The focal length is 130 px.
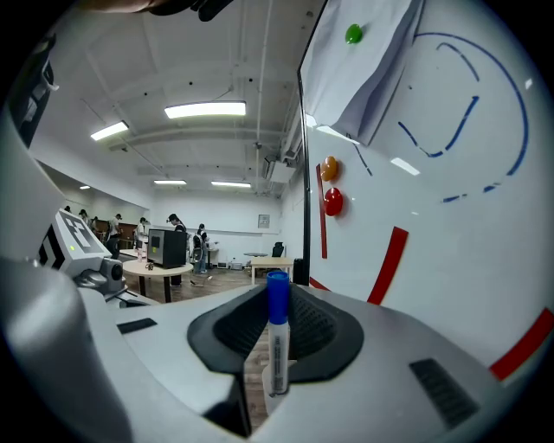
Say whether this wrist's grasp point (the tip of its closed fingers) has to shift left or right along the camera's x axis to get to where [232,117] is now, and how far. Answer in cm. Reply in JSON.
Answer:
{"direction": "left", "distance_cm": 90.6}

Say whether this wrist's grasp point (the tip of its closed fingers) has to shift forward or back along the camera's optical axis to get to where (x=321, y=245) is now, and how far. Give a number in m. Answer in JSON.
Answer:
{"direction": "forward", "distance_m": 0.049}

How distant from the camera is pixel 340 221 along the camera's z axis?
12.2 cm

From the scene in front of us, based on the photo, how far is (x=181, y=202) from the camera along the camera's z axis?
4249 millimetres

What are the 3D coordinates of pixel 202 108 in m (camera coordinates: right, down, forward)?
(-1.042, -1.567, 1.332)

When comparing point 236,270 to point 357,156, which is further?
point 236,270

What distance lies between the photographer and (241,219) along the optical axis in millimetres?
4583

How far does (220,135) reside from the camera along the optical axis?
8.245 feet

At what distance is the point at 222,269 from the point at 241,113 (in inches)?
181.97

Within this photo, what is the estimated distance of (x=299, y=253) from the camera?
2.973 metres

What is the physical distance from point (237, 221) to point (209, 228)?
1.091 metres

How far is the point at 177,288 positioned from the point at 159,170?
400.0 cm

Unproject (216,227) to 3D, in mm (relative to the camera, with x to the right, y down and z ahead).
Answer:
(-2199, 219, 4451)

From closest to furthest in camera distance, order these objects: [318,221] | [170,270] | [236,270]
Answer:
[318,221] < [170,270] < [236,270]

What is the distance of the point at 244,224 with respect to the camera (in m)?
4.602

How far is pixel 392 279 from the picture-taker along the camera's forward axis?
0.062m

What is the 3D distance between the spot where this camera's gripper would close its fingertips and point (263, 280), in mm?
3793

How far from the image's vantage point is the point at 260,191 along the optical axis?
4.594m

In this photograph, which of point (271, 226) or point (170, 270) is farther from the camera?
point (271, 226)

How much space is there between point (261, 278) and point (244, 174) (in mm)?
3240

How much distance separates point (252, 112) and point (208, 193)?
326.8cm

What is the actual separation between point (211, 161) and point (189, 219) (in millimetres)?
2345

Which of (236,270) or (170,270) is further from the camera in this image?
(236,270)

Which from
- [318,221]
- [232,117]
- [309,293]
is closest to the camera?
[309,293]

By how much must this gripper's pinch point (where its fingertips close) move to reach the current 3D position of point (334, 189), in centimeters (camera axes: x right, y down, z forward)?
(6.3, -8.5, 1.6)

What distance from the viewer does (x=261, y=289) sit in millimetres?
97

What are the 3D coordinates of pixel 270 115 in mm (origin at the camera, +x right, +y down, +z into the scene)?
(-145, -2064, 2145)
